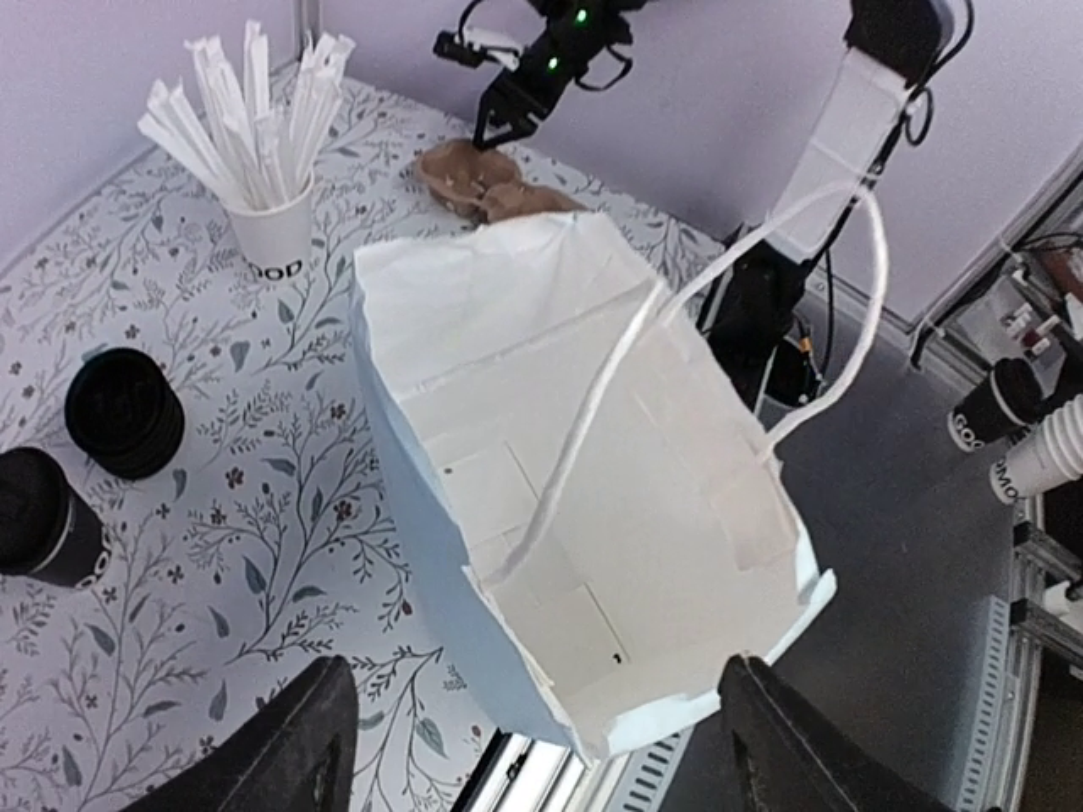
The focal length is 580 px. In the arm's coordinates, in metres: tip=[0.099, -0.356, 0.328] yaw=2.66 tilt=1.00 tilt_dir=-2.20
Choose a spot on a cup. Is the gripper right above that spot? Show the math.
Cup: pixel (54, 542)
Where the gripper would land: (437, 700)
Offset right in the picture: about -0.259 m
Offset up in the picture: about 0.057 m
Picture right, in the arm's axes = (cos(yaw), sin(yaw)) = (cos(2.66), sin(2.66)) = (-0.886, 0.463)
Picture up, in the arm's axes = (-sin(yaw), cos(yaw)) = (-0.463, -0.886)
Move = offset right * picture right + offset up * picture up = -0.259 * (-0.886, 0.463) + 0.057 * (-0.463, -0.886) = (0.203, -0.170) m
New position = tip + move = (0.099, -0.356) + (0.203, -0.170) = (0.302, -0.526) m
Length of the move = sqrt(0.203^2 + (-0.170)^2) = 0.265 m
Lined up (within 0.02 m)? 0.265 >= 0.02, so no
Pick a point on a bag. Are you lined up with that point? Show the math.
Bag: pixel (486, 320)
Where the gripper would land: (437, 700)
Offset right in the picture: about 0.000 m
Offset up in the picture: about 0.162 m
Picture right, in the arm's axes = (cos(yaw), sin(yaw)) = (cos(2.66), sin(2.66)) = (-0.886, 0.463)
Picture up, in the arm's axes = (-sin(yaw), cos(yaw)) = (-0.463, -0.886)
Move = offset right * picture right + offset up * picture up = 0.000 * (-0.886, 0.463) + 0.162 * (-0.463, -0.886) = (-0.075, -0.144) m
New position = tip + move = (0.099, -0.356) + (-0.075, -0.144) = (0.024, -0.500) m
Length of the move = sqrt((-0.075)^2 + (-0.144)^2) = 0.162 m
Lined up (within 0.02 m)? 0.162 >= 0.02, so no
